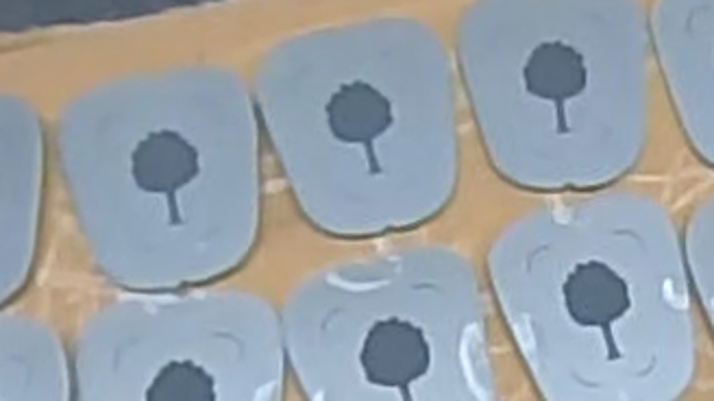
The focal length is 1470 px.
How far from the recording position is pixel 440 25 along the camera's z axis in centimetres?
27.0

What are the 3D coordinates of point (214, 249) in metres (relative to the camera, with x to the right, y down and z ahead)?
(-0.025, 0.008, 0.259)

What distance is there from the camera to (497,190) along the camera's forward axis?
262 mm

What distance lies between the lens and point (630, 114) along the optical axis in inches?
10.45

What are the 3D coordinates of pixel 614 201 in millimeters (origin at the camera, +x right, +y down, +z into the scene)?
(46, 0, 262)

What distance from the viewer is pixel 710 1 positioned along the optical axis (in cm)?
26.9

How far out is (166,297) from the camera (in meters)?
0.257

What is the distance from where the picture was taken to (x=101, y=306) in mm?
256

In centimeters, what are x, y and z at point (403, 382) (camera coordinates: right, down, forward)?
(0.8, 3.1, 25.3)

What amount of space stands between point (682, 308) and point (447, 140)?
0.051m

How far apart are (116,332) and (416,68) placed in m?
0.071

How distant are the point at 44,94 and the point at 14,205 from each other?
0.81 inches

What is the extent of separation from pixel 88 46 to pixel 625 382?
0.114 metres

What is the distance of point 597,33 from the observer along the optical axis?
10.59 inches

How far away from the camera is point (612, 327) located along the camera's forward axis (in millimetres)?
257

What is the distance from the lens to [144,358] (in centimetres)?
25.3
